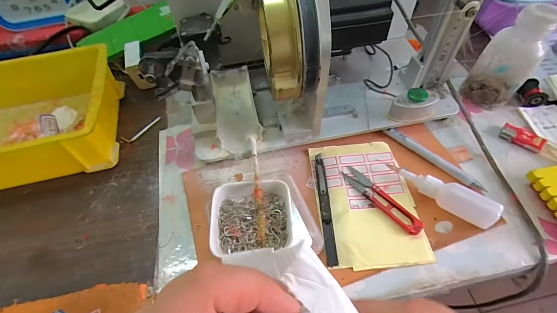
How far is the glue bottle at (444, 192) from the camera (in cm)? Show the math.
Edge pixels: (386, 163), (498, 219)
True span parallel to the image plane ~ 13.6 cm
Apparent span = sqrt((498 - 386)**2 + (219 - 163)**2) = 125 px
Focal length ~ 300 px
Distance = focal length * true span / apparent span = 300 * 13.6 / 125 = 32.6 cm
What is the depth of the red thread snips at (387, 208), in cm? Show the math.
Edge pixels: (342, 171), (419, 233)
True span parallel to the image plane ~ 11.1 cm
Apparent span = sqrt((419 - 342)**2 + (233 - 171)**2) = 99 px
Distance = focal length * true span / apparent span = 300 * 11.1 / 99 = 33.6 cm
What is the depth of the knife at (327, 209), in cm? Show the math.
Edge pixels: (317, 154), (332, 267)
True span parallel to the image plane ~ 12.8 cm
Apparent span = sqrt((332 - 317)**2 + (267 - 154)**2) = 114 px
Distance = focal length * true span / apparent span = 300 * 12.8 / 114 = 33.7 cm
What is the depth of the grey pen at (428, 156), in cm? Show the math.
Edge pixels: (387, 128), (486, 191)
True span parallel to the image plane ~ 14.3 cm
Apparent span = sqrt((486 - 387)**2 + (191 - 128)**2) = 117 px
Distance = focal length * true span / apparent span = 300 * 14.3 / 117 = 36.7 cm
